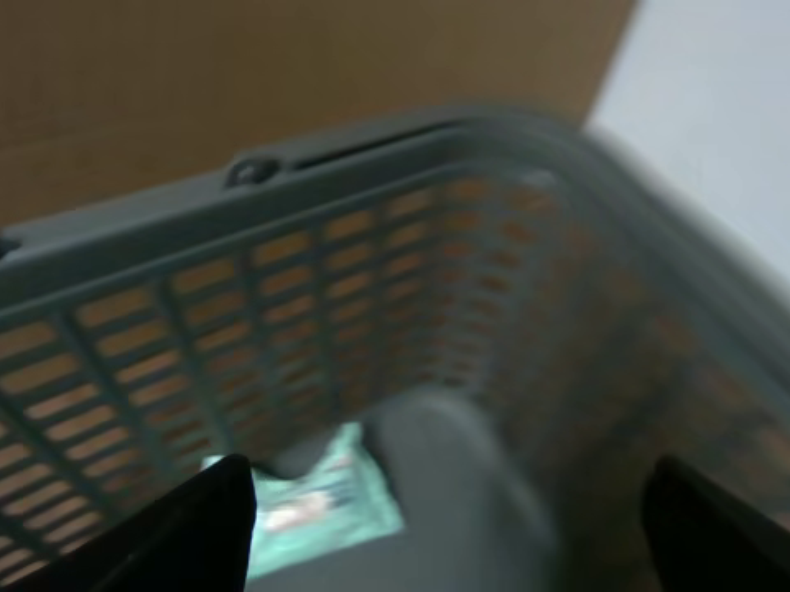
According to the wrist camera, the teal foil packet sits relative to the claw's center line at 21.0 cm down.
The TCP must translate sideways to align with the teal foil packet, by 7.9 cm to the left.
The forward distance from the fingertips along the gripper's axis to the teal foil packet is 18.3 cm.
